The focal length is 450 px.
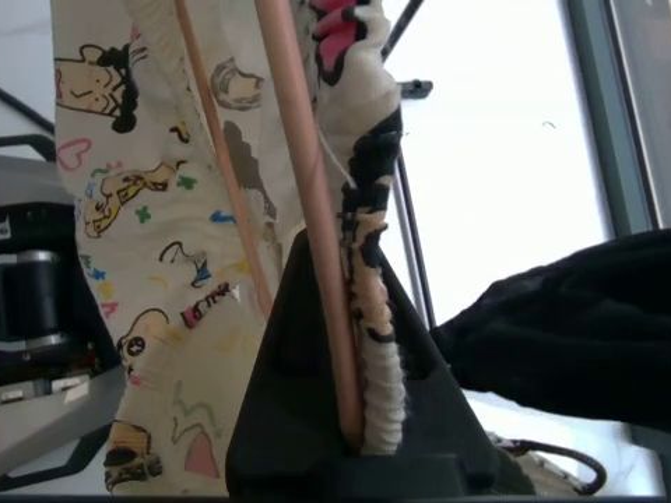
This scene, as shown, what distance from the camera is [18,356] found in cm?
72.9

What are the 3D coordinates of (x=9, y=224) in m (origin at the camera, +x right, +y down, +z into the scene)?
(-0.573, -0.048, 0.739)

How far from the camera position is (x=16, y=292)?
28.37 inches

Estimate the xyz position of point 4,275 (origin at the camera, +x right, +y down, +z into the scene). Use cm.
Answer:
(-56.4, 4.2, 71.6)

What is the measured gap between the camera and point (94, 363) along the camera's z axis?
0.798 m

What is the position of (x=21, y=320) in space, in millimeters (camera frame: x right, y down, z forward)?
(-538, 119, 722)

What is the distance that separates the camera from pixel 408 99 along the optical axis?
51.35 inches

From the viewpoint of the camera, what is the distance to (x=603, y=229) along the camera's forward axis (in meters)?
1.486

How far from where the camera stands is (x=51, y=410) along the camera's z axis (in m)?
0.734

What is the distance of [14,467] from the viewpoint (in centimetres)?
72.0

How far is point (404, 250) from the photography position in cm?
122.2

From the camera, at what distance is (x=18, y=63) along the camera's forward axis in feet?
3.060
